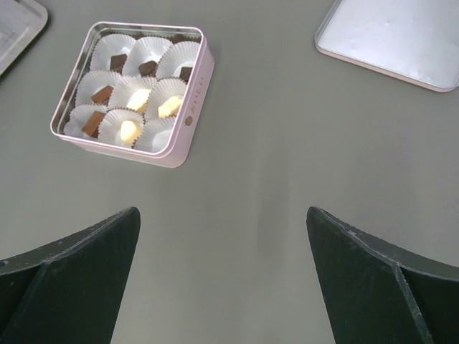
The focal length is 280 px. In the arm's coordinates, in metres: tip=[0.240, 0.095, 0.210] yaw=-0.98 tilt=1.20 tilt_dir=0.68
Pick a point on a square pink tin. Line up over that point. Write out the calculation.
Square pink tin: pixel (174, 154)
Spot straight below the gripper: (260, 242)
Offset right in the image ≈ -0.098 m
Offset up in the image ≈ 0.105 m
Image right, in the arm's axes = (cos(yaw), sin(yaw)) = (cos(-0.98), sin(-0.98)) = (0.557, -0.830)
Image up, in the arm's axes = (-sin(yaw), cos(yaw)) = (0.830, 0.557)
Move = offset right * image right + offset up * image up = -0.098 * (0.557, -0.830) + 0.105 * (0.830, 0.557) = (0.033, 0.140) m
New position = tip + move = (0.240, 0.095) + (0.033, 0.140) = (0.273, 0.235) m
Distance to move = sqrt(0.033^2 + 0.140^2) = 0.144 m
Lined up before moving (within 0.02 m)? 0.144 >= 0.02, so no
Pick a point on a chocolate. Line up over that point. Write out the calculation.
Chocolate: pixel (91, 127)
Spot straight below the gripper: (260, 242)
Offset right in the image ≈ -0.233 m
Offset up in the image ≈ 0.161 m
Image right, in the arm's axes = (cos(yaw), sin(yaw)) = (cos(-0.98), sin(-0.98)) = (0.557, -0.830)
Image up, in the arm's axes = (-sin(yaw), cos(yaw)) = (0.830, 0.557)
Move = offset right * image right + offset up * image up = -0.233 * (0.557, -0.830) + 0.161 * (0.830, 0.557) = (0.004, 0.283) m
New position = tip + move = (0.240, 0.095) + (0.004, 0.283) = (0.244, 0.378) m
Distance to move = sqrt(0.004^2 + 0.283^2) = 0.283 m
Lined up before moving (within 0.02 m)? 0.283 >= 0.02, so no
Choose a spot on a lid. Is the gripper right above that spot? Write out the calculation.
Lid: pixel (405, 39)
Spot straight below the gripper: (260, 242)
Offset right in the image ≈ 0.196 m
Offset up in the image ≈ 0.247 m
Image right, in the arm's axes = (cos(yaw), sin(yaw)) = (cos(-0.98), sin(-0.98)) = (0.557, -0.830)
Image up, in the arm's axes = (-sin(yaw), cos(yaw)) = (0.830, 0.557)
Move = offset right * image right + offset up * image up = 0.196 * (0.557, -0.830) + 0.247 * (0.830, 0.557) = (0.314, -0.025) m
New position = tip + move = (0.240, 0.095) + (0.314, -0.025) = (0.554, 0.070) m
Distance to move = sqrt(0.314^2 + (-0.025)^2) = 0.315 m
Lined up (within 0.02 m)? 0.315 >= 0.02, so no
